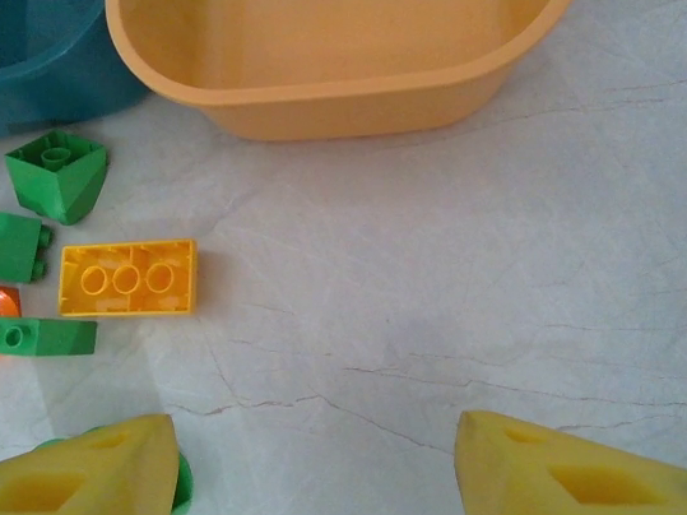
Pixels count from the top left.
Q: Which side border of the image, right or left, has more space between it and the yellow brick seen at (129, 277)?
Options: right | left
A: right
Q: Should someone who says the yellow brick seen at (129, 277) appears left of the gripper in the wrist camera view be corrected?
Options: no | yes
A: no
